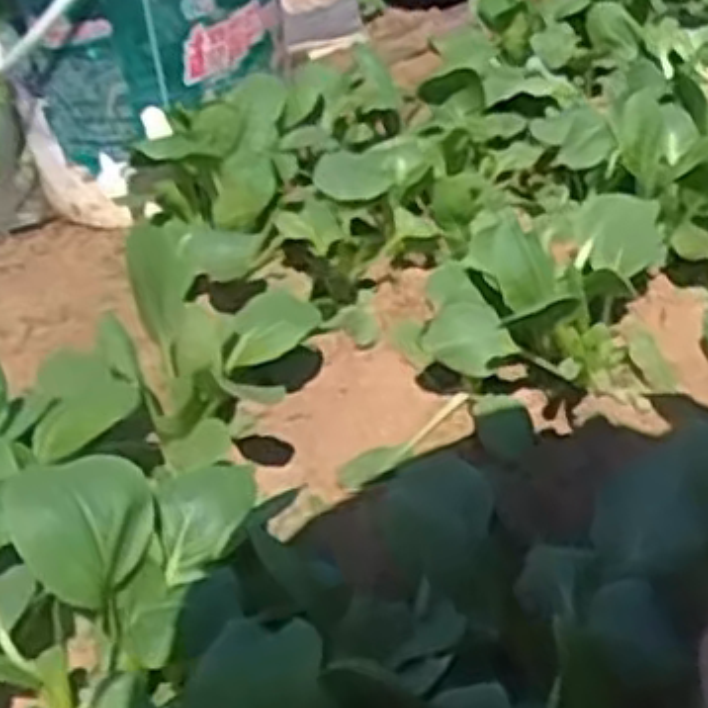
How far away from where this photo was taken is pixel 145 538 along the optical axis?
563mm

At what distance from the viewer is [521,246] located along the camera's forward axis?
2.627ft

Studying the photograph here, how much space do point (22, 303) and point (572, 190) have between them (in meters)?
0.478

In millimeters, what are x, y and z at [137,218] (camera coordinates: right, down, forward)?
(-202, -126, 1126)

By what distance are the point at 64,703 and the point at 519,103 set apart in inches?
30.78

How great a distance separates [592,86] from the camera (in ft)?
4.349

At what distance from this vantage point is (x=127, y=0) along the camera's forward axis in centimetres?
103.7

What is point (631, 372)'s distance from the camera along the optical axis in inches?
32.93

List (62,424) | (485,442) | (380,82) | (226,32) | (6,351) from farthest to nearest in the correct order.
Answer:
(380,82)
(226,32)
(6,351)
(485,442)
(62,424)

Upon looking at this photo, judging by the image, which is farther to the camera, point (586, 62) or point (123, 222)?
point (586, 62)

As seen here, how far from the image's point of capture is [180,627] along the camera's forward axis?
53.0 cm

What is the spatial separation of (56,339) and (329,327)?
8.78 inches

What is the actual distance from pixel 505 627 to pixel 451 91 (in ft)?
2.053

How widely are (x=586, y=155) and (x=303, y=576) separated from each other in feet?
1.910

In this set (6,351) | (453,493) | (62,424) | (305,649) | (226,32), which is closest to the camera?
(305,649)

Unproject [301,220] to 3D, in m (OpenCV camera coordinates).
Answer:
(-0.041, -0.106, 0.955)

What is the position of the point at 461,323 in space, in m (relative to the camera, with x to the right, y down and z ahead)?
(0.072, -0.021, 0.805)

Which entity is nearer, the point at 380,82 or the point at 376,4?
the point at 380,82

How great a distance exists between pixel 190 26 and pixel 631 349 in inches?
19.98

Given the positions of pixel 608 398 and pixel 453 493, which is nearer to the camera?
pixel 453 493

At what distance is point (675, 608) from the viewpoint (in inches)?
19.29

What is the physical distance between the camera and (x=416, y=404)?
84.9cm

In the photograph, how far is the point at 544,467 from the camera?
751mm
